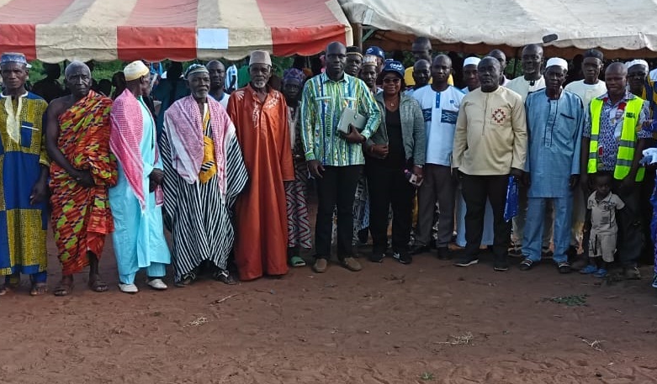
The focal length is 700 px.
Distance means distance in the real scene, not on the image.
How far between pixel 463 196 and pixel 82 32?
460cm

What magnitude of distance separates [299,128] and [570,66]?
6122 millimetres

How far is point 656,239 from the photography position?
550 cm

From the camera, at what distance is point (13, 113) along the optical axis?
5.57 m

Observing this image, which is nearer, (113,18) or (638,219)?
(638,219)

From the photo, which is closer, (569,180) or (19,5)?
(569,180)

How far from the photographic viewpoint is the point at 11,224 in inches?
224

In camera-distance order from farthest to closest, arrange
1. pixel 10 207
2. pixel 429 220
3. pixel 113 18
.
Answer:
pixel 113 18
pixel 429 220
pixel 10 207

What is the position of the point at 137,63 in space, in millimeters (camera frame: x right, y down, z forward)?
(-1570, -1062, 5772)

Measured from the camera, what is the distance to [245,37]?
8081 millimetres

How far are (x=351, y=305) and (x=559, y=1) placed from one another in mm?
6613

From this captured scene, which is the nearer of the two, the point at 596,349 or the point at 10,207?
the point at 596,349

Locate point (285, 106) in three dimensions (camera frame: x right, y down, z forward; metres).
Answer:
(-0.38, -0.77, 6.25)

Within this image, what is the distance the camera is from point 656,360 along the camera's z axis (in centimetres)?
431

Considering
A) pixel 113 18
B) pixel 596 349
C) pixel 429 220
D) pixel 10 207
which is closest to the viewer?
pixel 596 349

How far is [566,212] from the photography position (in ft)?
20.5

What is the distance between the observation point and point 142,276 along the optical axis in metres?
6.47

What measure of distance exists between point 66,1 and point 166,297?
5.21 meters

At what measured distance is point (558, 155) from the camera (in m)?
6.14

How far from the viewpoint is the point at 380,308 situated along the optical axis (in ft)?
17.6

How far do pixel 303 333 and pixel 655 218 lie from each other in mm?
3021

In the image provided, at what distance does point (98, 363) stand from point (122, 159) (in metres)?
1.80

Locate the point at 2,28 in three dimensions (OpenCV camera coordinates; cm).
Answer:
(-357, -180, 772)
